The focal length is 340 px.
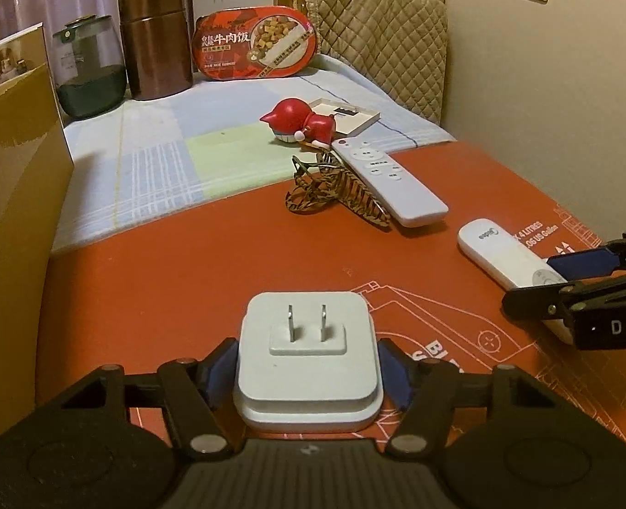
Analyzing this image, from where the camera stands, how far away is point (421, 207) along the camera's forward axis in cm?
23.0

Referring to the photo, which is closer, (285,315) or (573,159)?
(285,315)

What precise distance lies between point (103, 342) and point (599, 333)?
25.1 centimetres

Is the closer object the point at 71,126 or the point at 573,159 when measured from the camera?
the point at 71,126

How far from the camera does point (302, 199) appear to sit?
0.26 metres

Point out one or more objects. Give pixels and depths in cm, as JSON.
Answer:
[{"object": "red printed sheet", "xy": [158, 283], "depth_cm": 19.9}, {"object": "white plug adapter", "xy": [307, 365], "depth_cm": 12.5}]

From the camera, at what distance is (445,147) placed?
1.145 ft

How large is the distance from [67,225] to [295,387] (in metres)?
0.25

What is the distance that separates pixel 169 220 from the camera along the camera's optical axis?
244 mm

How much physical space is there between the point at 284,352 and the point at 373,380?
35 mm

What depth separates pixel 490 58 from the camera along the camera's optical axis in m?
0.69

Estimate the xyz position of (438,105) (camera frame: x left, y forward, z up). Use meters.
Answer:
(-0.334, 0.811, 0.398)

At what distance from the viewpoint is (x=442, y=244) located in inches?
9.10

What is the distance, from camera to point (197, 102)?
44.1 cm

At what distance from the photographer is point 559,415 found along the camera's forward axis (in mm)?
57

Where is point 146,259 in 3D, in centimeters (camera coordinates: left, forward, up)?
(11.4, 21.5, -0.3)

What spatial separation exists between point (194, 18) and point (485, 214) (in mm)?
1361

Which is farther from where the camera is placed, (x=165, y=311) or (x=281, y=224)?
(x=281, y=224)
